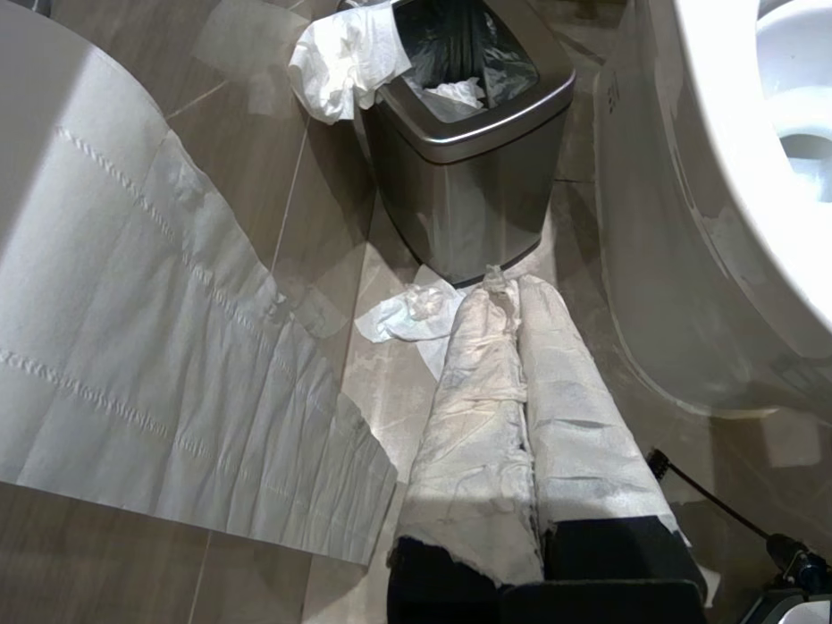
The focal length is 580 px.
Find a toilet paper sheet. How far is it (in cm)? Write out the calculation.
Location: (106, 369)
Opposite edges: (85, 499), (167, 127)
Apparent span = √((167 - 85)² + (499 - 127)²) = 381 px
Physical span ≈ 10.4 cm
Depth = focal length × physical span / apparent span = 580 × 10.4 / 381 = 15.8 cm
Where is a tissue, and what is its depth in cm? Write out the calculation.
Location: (348, 56)
Opposite edges: (291, 82), (402, 48)
Apparent span = √((402 - 291)² + (82 - 48)²) = 116 px
Physical span ≈ 10.5 cm
Depth = focal length × physical span / apparent span = 580 × 10.5 / 116 = 52.5 cm
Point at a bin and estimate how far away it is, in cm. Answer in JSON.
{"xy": [464, 159], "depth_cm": 55.1}
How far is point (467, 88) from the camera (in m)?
0.701
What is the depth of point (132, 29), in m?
0.309
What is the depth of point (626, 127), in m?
0.759
